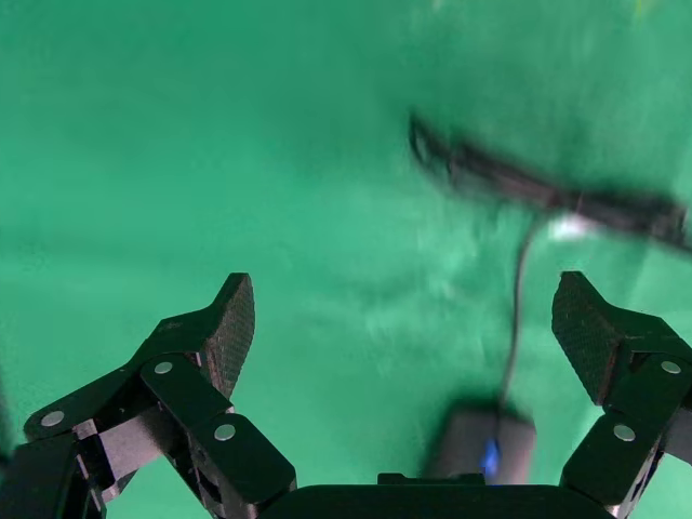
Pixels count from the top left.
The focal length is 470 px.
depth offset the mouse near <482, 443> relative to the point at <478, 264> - 1.6 inches
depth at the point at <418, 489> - 2.6 inches
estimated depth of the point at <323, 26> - 7.5 inches
